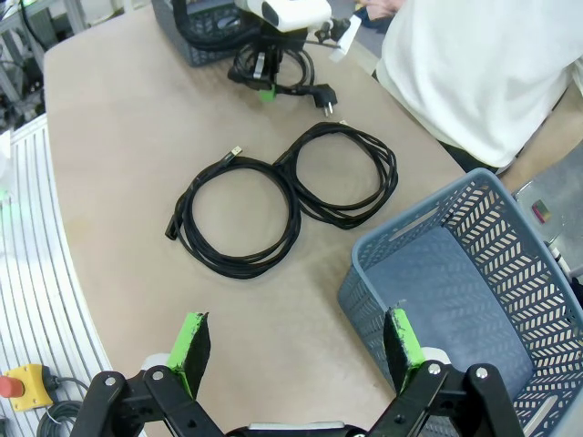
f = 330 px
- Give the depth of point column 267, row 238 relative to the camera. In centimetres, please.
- Around 42.5 centimeters
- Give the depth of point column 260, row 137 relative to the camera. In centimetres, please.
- Around 49.7 centimeters
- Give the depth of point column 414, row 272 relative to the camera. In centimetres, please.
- Around 41.6 centimeters
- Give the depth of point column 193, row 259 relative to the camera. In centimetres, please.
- Around 40.5 centimeters
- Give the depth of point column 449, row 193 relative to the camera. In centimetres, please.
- Around 34.0 centimeters
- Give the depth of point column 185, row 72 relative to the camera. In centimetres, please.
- Around 55.9 centimeters
